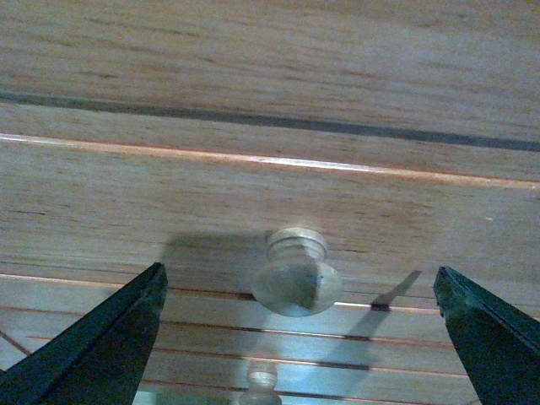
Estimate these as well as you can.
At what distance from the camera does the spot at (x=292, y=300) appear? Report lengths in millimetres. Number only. 92
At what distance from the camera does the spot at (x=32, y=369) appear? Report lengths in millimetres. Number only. 61
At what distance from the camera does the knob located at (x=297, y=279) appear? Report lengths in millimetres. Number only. 88
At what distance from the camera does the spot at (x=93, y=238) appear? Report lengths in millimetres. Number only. 105
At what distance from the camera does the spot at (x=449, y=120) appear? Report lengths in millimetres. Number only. 68
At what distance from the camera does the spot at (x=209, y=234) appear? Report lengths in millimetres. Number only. 100
